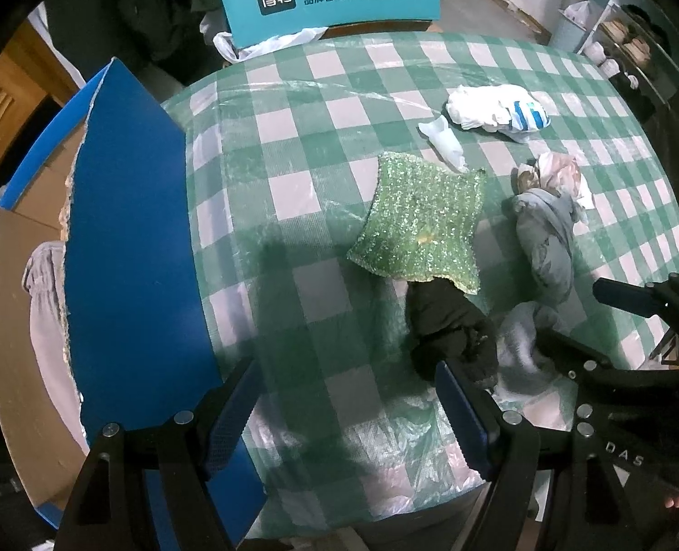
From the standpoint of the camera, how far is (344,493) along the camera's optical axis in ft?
0.444

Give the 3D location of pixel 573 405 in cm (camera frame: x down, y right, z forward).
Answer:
(9.1, 16.6, 12.9)

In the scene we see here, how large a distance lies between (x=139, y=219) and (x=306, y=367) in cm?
12.8

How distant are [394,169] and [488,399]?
0.164 metres

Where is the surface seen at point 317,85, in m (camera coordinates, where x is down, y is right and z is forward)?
(-0.171, -0.021, 0.207)

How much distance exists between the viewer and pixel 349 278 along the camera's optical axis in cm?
17.4

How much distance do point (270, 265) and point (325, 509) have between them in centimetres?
16.4

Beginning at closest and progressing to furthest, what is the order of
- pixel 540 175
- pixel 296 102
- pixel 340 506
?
pixel 340 506 < pixel 540 175 < pixel 296 102

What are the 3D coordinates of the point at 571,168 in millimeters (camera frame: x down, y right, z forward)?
(-92, 192, 159)

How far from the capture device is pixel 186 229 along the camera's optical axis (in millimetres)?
176

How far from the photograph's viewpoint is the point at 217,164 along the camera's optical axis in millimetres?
185

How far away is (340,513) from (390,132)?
28.1cm

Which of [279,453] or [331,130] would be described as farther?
[331,130]

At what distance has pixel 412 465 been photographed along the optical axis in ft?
0.457

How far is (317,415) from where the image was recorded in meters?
0.151

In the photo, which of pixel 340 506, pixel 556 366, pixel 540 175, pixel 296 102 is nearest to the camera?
pixel 556 366

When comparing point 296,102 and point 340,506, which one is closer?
point 340,506

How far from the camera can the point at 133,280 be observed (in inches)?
4.12

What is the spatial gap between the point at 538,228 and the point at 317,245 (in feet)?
0.504

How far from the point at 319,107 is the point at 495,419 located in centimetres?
23.8

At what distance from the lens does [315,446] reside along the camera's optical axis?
14.6cm

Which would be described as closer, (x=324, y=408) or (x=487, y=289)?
(x=324, y=408)

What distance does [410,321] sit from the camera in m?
0.169
